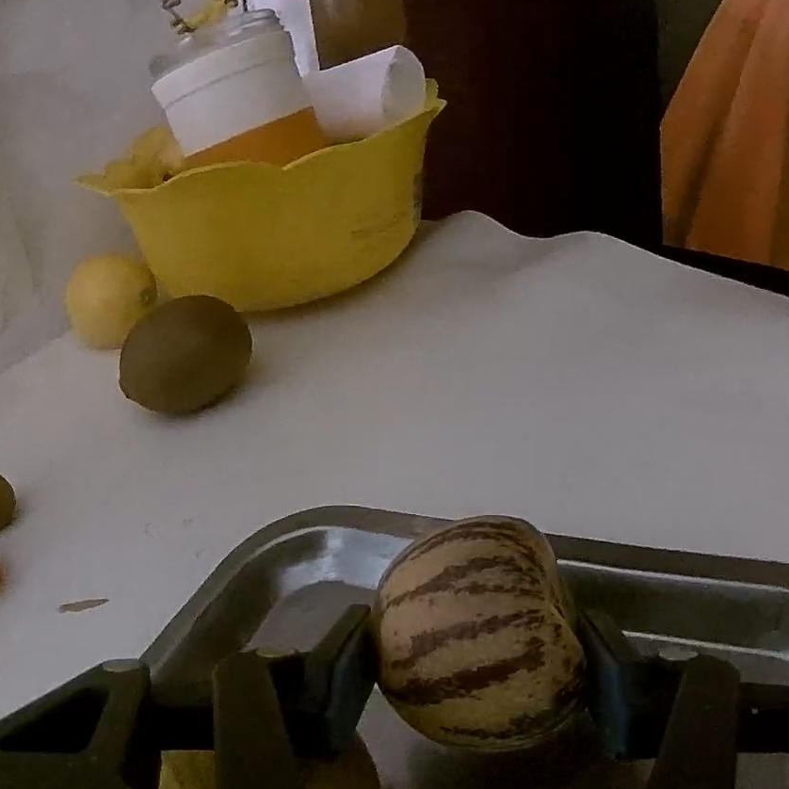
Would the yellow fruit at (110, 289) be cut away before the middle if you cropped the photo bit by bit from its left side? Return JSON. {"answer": "yes"}
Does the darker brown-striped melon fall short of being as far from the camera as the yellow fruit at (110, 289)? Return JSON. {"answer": "yes"}
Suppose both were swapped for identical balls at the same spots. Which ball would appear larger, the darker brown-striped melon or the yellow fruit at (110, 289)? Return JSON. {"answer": "the darker brown-striped melon"}
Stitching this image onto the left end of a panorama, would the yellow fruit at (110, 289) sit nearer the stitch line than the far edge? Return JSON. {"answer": "no"}
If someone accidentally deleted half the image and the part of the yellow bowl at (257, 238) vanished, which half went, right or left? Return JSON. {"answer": "left"}
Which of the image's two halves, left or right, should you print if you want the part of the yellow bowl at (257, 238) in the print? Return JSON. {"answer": "left"}
